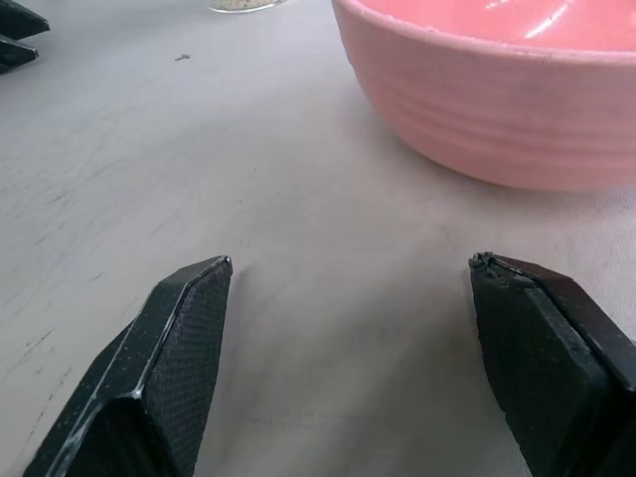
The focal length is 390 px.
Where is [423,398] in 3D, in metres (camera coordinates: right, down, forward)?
(0.025, 0.036, 0.087)

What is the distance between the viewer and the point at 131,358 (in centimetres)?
6.1

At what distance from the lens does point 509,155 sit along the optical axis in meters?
0.092

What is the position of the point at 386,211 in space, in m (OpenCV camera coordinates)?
(0.023, -0.008, 0.125)

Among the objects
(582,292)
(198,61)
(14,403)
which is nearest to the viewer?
(582,292)

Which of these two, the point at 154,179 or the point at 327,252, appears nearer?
the point at 327,252

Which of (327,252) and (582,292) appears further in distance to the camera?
(327,252)

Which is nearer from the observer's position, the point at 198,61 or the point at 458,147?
the point at 458,147

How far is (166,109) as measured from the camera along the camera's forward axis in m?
0.186

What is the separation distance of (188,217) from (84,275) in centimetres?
3.7

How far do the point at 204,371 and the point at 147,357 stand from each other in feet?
0.065

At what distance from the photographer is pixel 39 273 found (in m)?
0.126

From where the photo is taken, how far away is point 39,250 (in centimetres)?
13.3

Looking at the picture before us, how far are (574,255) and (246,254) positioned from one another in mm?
93

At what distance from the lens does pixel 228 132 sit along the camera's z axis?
16.6 cm

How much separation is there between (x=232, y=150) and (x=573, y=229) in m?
0.121

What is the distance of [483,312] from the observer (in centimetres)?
9.1

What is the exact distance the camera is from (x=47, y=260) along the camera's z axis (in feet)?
0.427

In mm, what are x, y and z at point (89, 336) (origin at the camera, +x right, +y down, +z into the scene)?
(-62, 28, 109)

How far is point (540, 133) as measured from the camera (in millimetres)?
82

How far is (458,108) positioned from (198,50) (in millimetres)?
189

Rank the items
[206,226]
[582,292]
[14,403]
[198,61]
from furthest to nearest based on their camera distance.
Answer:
[198,61]
[206,226]
[14,403]
[582,292]

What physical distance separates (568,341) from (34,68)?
29.7 centimetres
